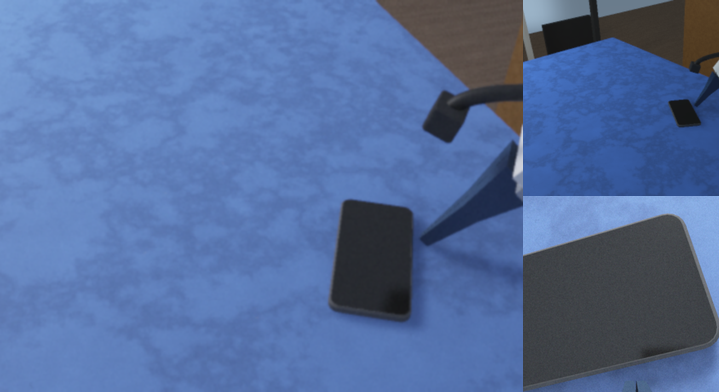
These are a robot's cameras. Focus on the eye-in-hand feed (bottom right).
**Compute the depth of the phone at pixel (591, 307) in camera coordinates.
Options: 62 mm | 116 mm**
116 mm

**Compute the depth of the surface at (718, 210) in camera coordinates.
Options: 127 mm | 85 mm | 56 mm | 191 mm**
127 mm

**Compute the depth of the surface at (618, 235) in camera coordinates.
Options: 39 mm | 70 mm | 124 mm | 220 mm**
124 mm

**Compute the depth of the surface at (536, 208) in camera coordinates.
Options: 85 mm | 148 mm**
148 mm

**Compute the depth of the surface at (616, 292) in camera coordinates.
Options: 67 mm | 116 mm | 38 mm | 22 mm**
116 mm

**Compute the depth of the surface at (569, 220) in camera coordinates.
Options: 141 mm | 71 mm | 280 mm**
141 mm

